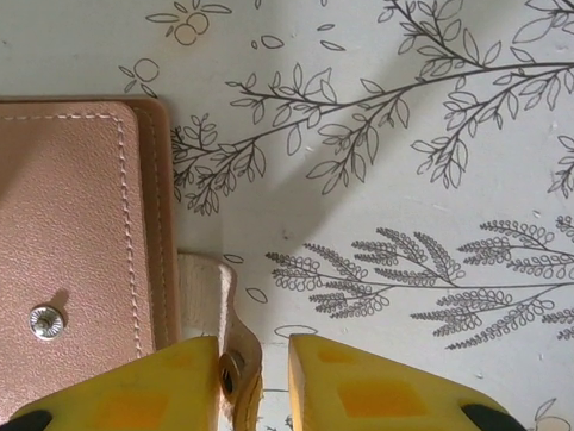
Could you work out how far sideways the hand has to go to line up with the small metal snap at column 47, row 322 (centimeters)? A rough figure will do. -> Left 5 centimeters.
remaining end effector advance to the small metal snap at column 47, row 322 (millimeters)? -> Approximately 17 millimeters.
